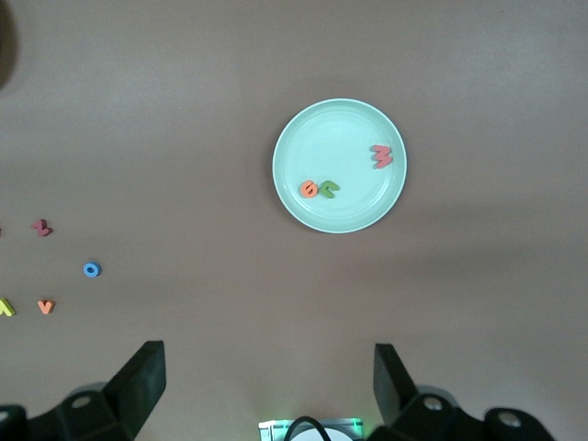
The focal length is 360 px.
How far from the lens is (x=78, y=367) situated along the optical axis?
65.4cm

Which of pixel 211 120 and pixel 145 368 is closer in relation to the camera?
pixel 145 368

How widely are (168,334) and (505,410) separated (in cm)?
62.3

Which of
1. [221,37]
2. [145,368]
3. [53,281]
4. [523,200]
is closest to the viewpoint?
[145,368]

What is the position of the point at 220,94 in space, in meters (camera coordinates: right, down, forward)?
(-0.112, -0.191, 0.529)

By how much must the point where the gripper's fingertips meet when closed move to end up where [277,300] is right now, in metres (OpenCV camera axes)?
(-0.022, 0.076, 0.448)

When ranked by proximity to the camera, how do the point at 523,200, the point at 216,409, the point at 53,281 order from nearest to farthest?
the point at 523,200, the point at 53,281, the point at 216,409

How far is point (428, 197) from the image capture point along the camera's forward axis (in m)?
0.562

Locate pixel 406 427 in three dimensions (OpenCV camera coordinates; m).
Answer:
(0.029, 0.055, 0.094)

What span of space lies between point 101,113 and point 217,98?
0.591 ft

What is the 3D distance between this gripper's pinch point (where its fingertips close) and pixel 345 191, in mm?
417

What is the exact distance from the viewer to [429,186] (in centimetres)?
55.8

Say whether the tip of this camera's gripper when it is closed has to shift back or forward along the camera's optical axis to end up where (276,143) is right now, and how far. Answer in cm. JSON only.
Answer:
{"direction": "forward", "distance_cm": 38.1}

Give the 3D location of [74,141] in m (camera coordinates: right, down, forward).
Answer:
(-0.345, -0.126, 0.549)

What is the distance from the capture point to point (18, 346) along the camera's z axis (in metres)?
0.644

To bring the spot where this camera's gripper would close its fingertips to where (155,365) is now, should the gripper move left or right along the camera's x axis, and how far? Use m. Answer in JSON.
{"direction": "left", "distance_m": 0.045}

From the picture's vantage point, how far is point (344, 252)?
23.13 inches

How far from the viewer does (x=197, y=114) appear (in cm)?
53.6

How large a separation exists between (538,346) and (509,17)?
0.541 metres

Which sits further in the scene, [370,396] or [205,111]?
[370,396]

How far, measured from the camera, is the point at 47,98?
0.534 metres

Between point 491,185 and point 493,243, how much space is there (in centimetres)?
9.8

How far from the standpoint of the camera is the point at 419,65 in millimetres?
514

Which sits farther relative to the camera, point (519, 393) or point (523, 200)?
point (519, 393)

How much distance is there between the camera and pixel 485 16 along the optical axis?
49.7 centimetres

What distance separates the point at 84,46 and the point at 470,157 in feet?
1.970

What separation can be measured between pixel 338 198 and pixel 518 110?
0.978 feet
